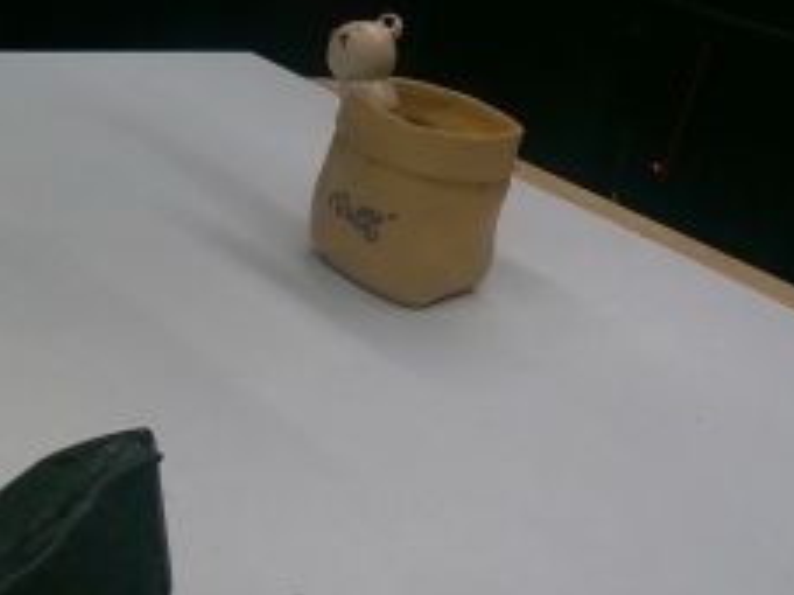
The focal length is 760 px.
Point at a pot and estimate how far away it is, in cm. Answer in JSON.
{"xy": [414, 194], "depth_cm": 30.4}
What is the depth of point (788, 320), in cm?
41.3
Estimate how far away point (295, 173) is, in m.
0.442
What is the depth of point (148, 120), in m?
0.461
